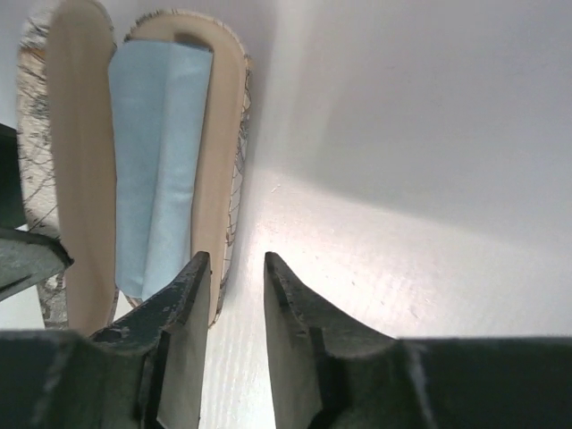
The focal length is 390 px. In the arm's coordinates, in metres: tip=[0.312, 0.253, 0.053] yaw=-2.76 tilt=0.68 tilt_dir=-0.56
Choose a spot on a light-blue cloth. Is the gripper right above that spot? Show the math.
Light-blue cloth: at (160, 71)
Going straight down, the gripper lands at: (276, 220)
Gap right in the picture ≈ -0.044 m
Gap up in the picture ≈ 0.068 m
Picture right, in the arm's axes = (cos(yaw), sin(yaw)) = (cos(-2.76), sin(-2.76)) = (-0.928, -0.372)
Picture up, in the arm's axes = (-sin(yaw), cos(yaw)) = (0.372, -0.928)
Move = gap right · picture right + gap up · picture up = -0.044 · (-0.928, -0.372) + 0.068 · (0.372, -0.928) = (0.066, -0.047) m
Target = tip + move = (0.312, 0.253) + (0.066, -0.047) = (0.378, 0.206) m
Length of the move = √(0.066² + (-0.047)²) = 0.081 m
Lined up (within 0.02 m)? 0.081 ≥ 0.02, so no
